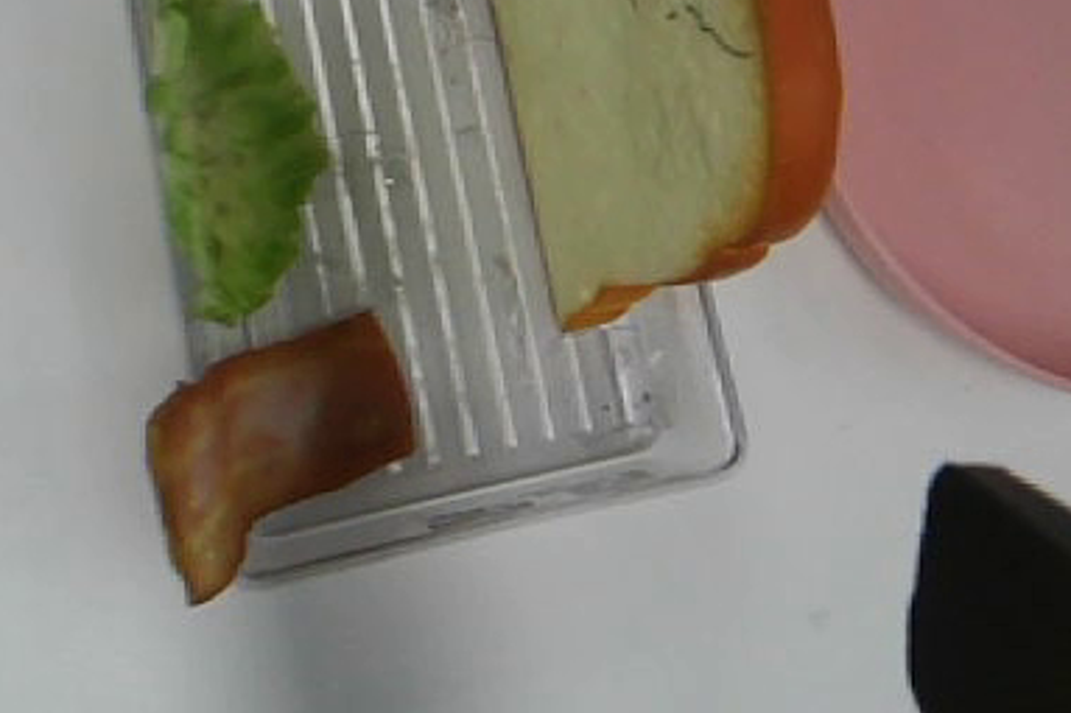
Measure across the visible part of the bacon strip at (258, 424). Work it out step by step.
Physical size ≈ 4.4 cm
Edges: (215, 365), (309, 494)
Apparent size = √((309 − 215)² + (494 − 365)²) = 160 px
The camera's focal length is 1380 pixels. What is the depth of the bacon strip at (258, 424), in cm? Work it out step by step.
Distance = focal length × physical size ÷ apparent size = 1380 × 4.4 ÷ 160 = 38.0 cm
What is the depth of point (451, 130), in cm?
40.2
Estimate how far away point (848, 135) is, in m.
0.412
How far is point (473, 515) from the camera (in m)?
0.381
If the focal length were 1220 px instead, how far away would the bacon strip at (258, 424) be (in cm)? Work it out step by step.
Distance = focal length × physical size ÷ apparent size = 1220 × 4.4 ÷ 160 = 33.5 cm
